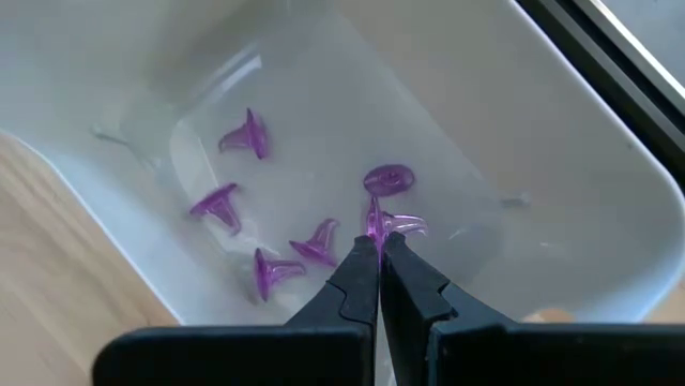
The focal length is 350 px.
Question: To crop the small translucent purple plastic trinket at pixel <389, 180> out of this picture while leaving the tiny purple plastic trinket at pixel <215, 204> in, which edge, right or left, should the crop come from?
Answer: Right

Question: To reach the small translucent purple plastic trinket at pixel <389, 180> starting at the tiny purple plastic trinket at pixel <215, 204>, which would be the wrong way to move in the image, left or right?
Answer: Left

